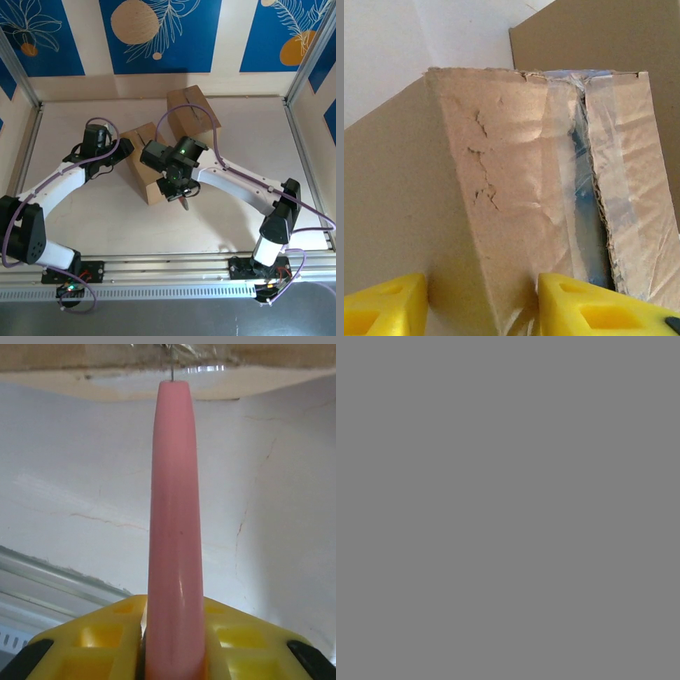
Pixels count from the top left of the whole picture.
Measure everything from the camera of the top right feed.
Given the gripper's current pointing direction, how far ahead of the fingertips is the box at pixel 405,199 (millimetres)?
About 13 millimetres.

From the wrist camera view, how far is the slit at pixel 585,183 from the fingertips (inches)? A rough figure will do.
About 2 inches.

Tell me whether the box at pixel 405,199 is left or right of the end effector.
Left.

